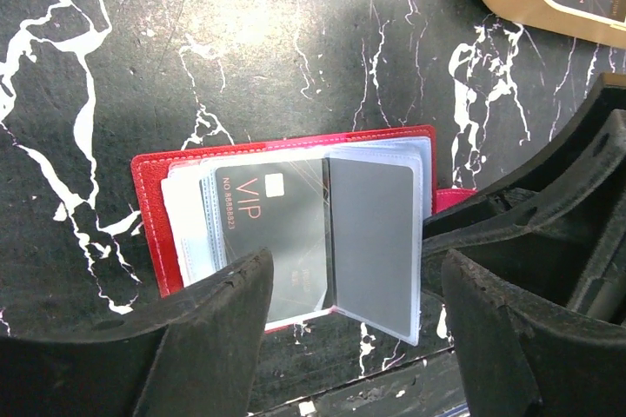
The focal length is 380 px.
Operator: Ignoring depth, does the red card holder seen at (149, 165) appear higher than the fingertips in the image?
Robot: Yes.
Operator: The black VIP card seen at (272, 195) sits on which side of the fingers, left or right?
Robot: Hmm, left.
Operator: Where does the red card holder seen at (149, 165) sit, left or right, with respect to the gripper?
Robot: Left, no doubt.
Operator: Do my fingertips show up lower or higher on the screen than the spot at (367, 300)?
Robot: In the photo, the fingertips appear higher than the spot at (367, 300).
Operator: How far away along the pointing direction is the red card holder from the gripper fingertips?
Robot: Around 0.037 m forward.
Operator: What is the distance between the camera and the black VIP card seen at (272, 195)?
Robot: Depth: 0.182 m.
